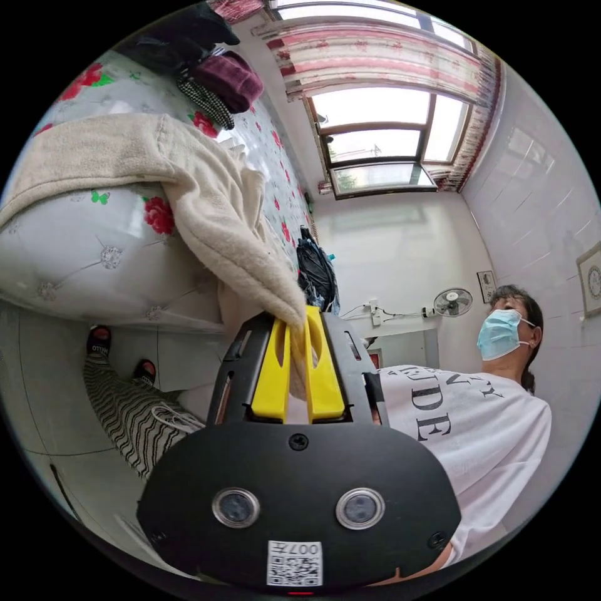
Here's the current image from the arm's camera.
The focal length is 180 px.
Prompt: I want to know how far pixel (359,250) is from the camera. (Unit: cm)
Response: Roughly 209.6 centimetres from the viewpoint.

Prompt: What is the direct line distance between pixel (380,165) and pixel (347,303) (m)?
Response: That's roughly 1.988 metres.

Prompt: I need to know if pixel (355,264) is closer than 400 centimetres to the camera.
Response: Yes.

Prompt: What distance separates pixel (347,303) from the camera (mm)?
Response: Close to 2030 millimetres.

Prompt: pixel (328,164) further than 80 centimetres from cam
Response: Yes.

